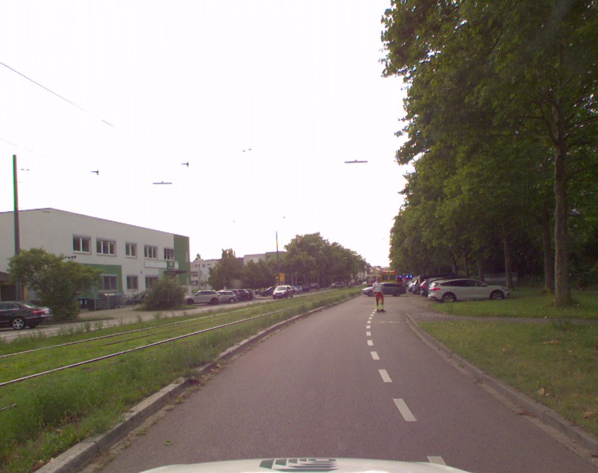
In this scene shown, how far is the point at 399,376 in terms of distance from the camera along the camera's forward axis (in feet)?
23.7

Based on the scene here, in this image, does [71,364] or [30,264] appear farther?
[30,264]

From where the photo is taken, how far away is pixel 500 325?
12.5 meters

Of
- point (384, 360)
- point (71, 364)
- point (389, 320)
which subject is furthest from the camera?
point (389, 320)

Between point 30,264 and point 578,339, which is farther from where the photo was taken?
point 30,264

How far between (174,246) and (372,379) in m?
61.3

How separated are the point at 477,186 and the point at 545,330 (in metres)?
16.1

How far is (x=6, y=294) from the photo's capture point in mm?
36875

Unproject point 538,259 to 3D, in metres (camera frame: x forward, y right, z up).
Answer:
(51.79, 26.24, -2.64)

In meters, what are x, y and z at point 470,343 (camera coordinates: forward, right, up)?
(9.56, 3.53, -2.19)

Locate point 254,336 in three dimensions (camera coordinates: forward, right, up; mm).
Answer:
(12342, -1212, -2675)

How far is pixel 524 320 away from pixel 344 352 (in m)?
7.75

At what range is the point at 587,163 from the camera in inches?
784

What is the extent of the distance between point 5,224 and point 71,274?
1924cm

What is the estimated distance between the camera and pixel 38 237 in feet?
138

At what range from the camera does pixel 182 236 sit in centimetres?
6802

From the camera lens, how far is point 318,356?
9243mm

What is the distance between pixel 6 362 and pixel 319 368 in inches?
301

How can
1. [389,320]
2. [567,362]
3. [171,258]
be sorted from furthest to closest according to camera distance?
[171,258], [389,320], [567,362]

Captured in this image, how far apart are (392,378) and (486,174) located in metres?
22.5

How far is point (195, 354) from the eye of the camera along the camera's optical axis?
26.7ft

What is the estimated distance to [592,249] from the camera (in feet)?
108

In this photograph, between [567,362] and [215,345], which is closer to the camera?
[567,362]
